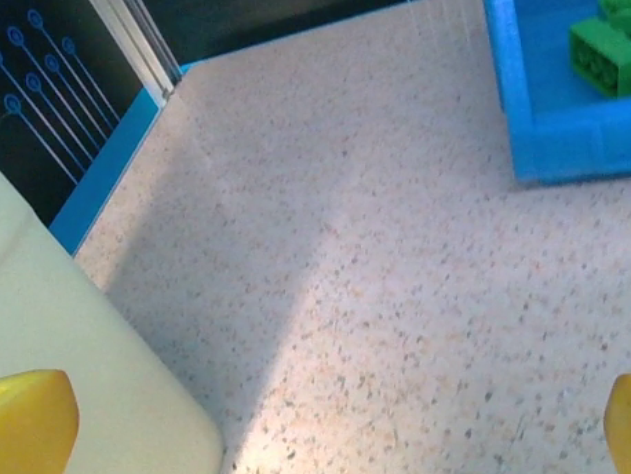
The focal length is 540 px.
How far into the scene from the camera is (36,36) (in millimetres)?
518

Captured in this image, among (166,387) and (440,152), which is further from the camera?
(440,152)

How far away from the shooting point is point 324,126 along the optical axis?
0.437 m

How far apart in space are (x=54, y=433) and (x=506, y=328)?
20.9 cm

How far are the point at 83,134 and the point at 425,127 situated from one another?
0.371 m

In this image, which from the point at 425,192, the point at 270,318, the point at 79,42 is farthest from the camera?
the point at 79,42

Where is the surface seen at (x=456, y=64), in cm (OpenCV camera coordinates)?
(11.7, -14.3, 43.1)

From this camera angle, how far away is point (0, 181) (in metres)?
0.171

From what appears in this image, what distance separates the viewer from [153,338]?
1.099ft

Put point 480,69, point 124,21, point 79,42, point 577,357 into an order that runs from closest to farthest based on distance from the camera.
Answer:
point 577,357, point 480,69, point 79,42, point 124,21

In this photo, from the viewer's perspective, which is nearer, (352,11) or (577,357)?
(577,357)

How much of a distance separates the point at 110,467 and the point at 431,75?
1.186 ft

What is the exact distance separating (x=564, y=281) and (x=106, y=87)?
1.753 ft

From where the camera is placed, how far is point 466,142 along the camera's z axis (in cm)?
35.6

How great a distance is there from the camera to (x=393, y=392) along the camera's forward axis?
0.825 ft

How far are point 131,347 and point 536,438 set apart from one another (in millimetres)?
165

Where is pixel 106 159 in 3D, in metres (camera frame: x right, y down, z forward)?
(-0.226, -0.085, 0.582)

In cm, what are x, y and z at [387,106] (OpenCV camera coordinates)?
(5.8, -10.4, 42.3)

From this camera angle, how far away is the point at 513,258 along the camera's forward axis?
0.913ft

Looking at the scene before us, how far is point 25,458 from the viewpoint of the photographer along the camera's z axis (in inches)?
3.32

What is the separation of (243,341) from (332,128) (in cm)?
19.7

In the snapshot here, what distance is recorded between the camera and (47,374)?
90mm

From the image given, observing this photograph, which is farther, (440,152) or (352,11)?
(352,11)
